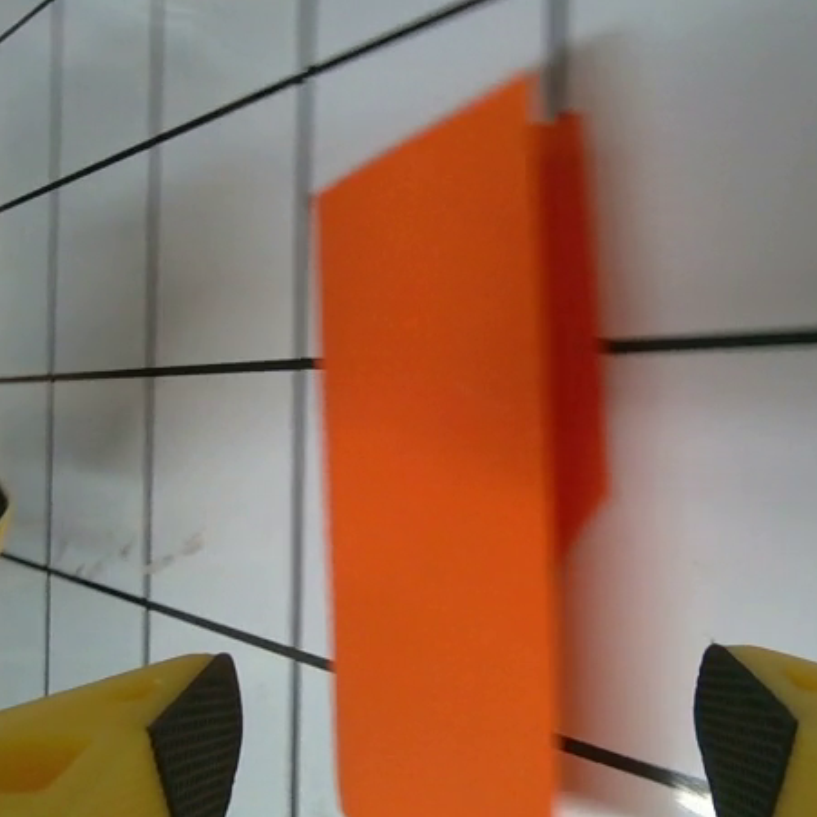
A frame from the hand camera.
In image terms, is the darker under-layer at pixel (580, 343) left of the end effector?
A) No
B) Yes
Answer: A) No
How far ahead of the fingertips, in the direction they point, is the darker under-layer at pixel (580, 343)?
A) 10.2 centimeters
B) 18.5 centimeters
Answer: A) 10.2 centimeters
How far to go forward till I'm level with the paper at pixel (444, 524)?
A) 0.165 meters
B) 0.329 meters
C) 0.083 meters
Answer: C) 0.083 meters
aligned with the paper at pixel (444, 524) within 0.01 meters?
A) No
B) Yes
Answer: A) No
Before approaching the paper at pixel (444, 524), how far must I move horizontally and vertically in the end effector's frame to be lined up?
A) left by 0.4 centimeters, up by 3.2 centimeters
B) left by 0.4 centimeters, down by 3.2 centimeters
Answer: B) left by 0.4 centimeters, down by 3.2 centimeters
